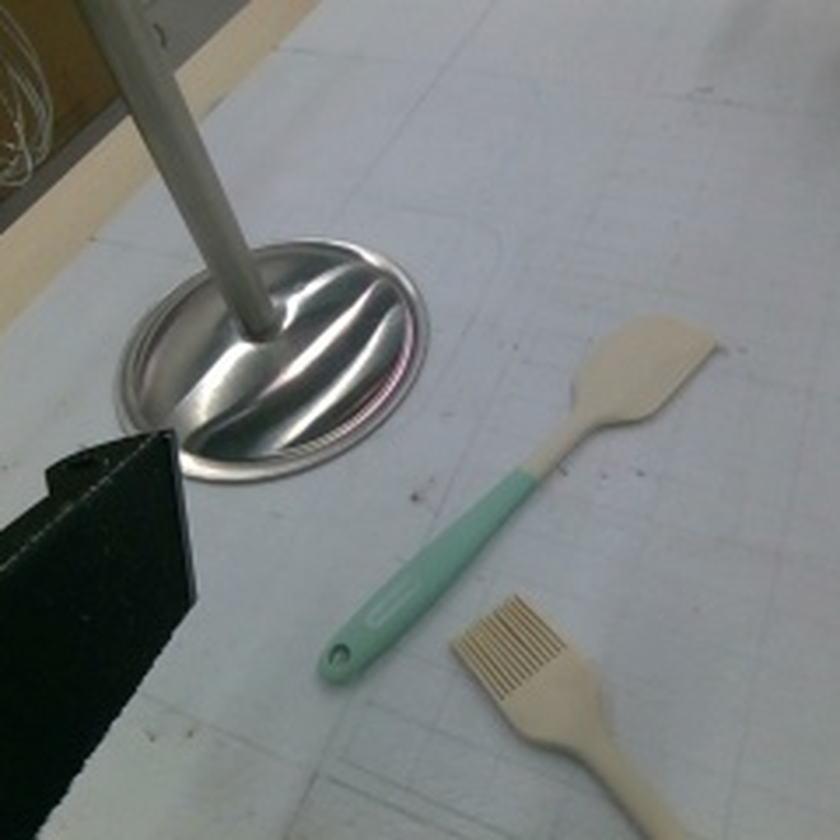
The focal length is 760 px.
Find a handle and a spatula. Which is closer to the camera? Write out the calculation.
Handle: at (421, 582), depth ≈ 27.4 cm
Spatula: at (642, 358), depth ≈ 33.0 cm
Depths: 27.4 < 33.0
Closer to the camera: handle
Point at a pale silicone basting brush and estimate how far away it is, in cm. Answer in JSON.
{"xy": [533, 673], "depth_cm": 25.2}
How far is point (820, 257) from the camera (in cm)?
35.6
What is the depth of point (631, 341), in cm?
33.7
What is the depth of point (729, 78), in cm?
44.8
